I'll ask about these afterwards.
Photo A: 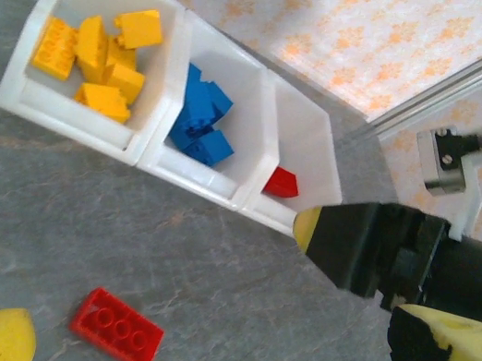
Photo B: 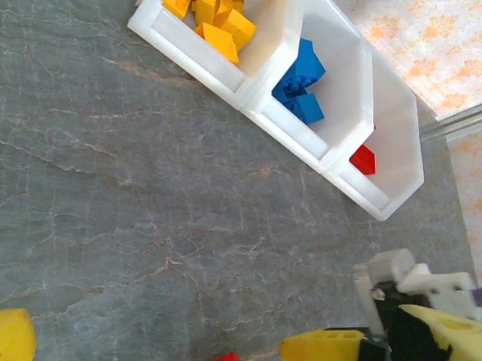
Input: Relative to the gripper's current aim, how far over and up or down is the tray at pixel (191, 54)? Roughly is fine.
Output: 0.02m left / 0.04m up
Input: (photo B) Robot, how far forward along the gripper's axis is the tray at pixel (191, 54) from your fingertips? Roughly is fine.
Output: 0.25m
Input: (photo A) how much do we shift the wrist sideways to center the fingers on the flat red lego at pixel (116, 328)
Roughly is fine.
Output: 0.07m left
